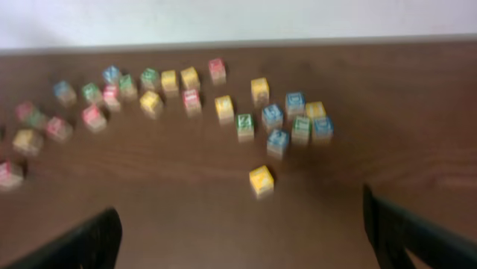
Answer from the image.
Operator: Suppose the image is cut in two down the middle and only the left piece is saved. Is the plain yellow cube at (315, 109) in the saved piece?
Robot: no
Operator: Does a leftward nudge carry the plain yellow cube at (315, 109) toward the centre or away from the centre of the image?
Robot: toward the centre
